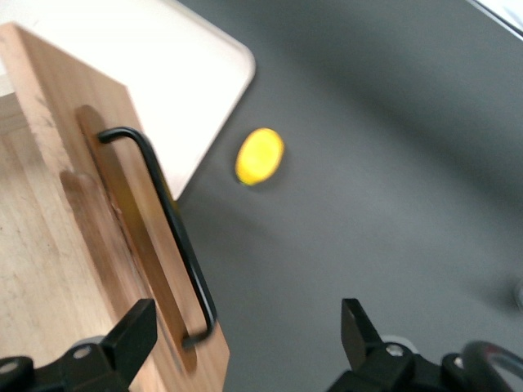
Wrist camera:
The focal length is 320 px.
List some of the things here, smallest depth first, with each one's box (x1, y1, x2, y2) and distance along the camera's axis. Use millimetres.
- wooden drawer: [0, 24, 229, 391]; 181 mm
- yellow oval object: [235, 128, 284, 185]; 436 mm
- white board: [0, 0, 255, 199]; 461 mm

